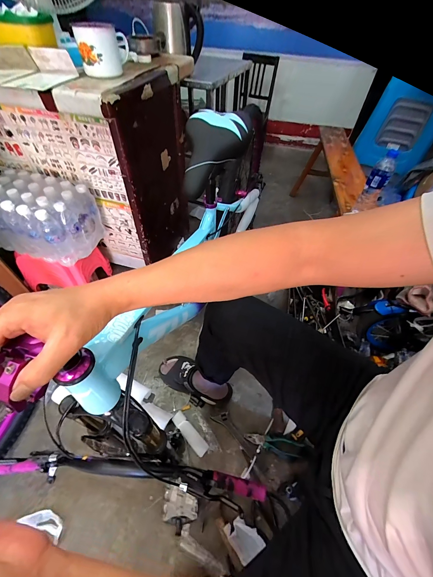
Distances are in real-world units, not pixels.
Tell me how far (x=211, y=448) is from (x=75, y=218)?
0.884m

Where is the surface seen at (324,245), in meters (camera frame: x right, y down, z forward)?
(0.121, -0.048, 0.272)

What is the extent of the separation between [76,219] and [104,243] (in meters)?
0.293

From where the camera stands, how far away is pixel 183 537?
642 mm

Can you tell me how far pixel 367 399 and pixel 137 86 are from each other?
2.882 feet

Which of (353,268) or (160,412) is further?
(160,412)

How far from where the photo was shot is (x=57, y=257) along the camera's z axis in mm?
867

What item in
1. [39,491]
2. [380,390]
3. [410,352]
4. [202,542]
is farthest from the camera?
[410,352]

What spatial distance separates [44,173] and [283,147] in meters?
2.280

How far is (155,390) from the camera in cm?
89.8

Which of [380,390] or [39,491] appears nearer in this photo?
[380,390]

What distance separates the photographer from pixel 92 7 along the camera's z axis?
120.3cm

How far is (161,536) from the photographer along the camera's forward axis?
2.131 feet

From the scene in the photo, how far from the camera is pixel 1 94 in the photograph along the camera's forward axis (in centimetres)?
59.0

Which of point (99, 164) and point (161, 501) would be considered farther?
point (99, 164)

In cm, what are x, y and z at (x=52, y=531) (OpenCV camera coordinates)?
(-42.9, 63.7, 63.9)

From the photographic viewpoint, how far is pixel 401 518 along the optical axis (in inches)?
10.64

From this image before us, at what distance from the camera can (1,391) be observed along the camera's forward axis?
214mm

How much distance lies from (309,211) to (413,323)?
45.49 inches

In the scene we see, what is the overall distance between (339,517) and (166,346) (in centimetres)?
73.3

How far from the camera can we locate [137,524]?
2.190ft

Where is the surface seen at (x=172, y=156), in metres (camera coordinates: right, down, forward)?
(-0.185, -0.557, 1.027)

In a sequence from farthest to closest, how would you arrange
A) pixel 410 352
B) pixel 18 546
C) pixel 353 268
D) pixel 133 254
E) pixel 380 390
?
1. pixel 133 254
2. pixel 410 352
3. pixel 380 390
4. pixel 353 268
5. pixel 18 546
